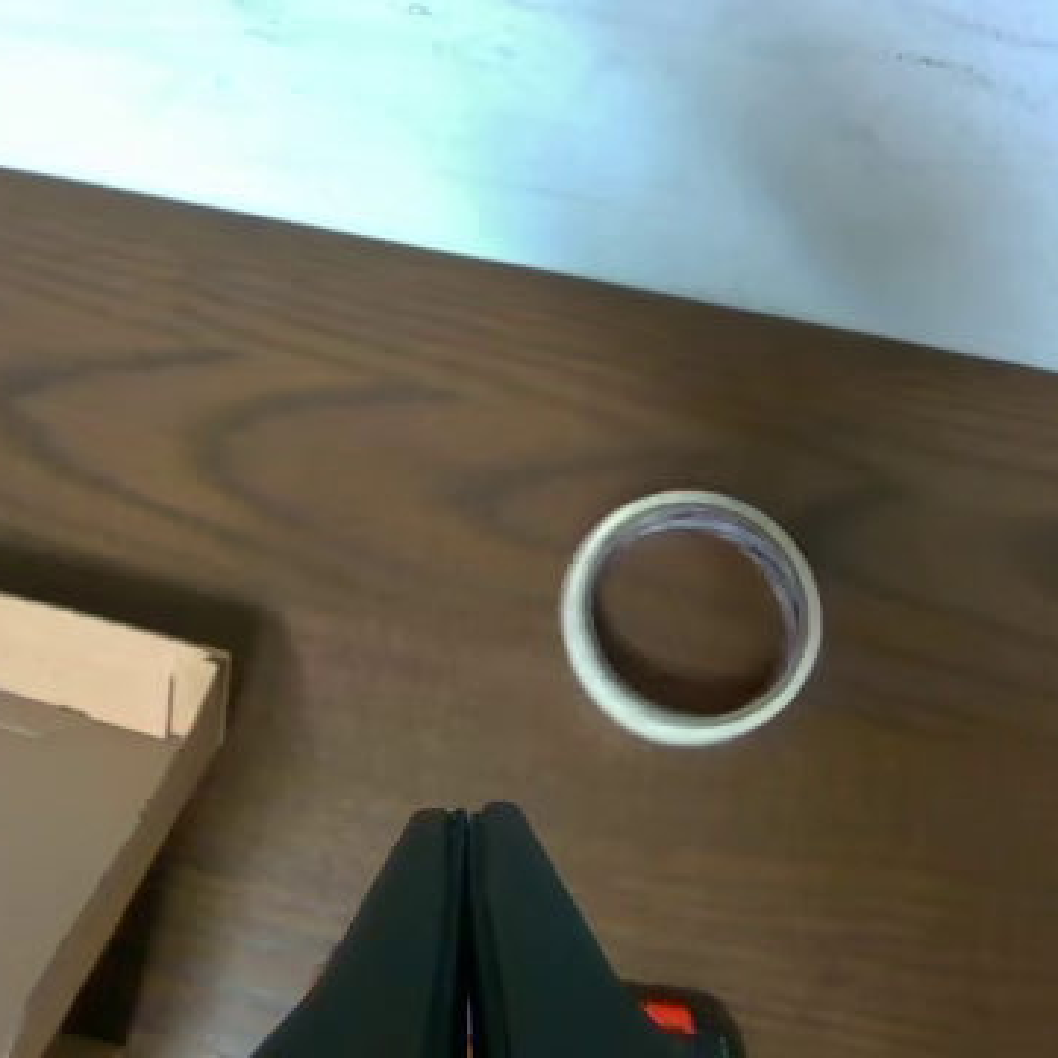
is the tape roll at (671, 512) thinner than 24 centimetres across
yes

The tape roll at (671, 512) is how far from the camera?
Close to 38 centimetres.

